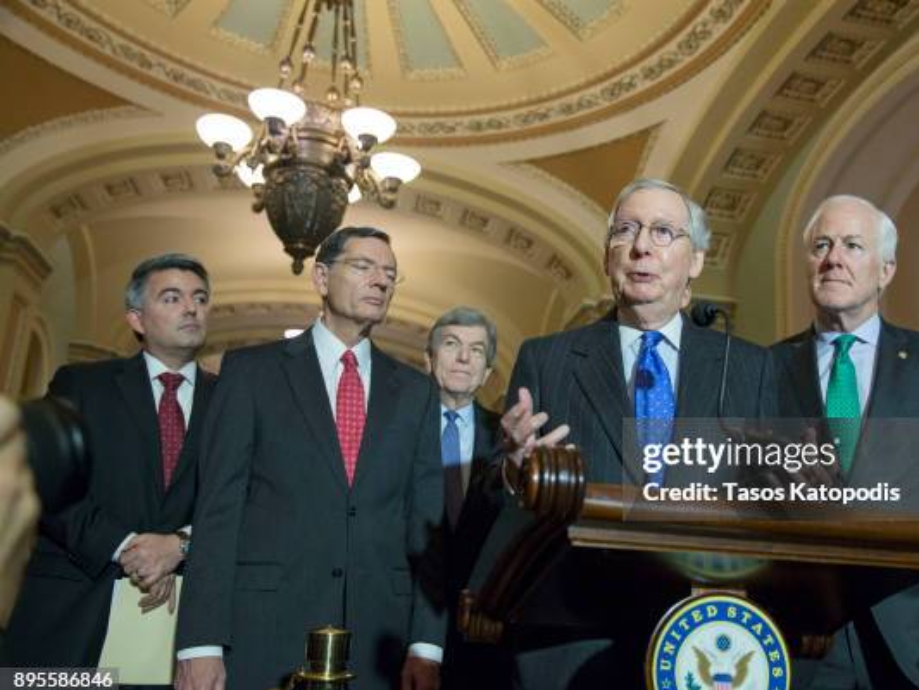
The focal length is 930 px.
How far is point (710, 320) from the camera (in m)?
1.609
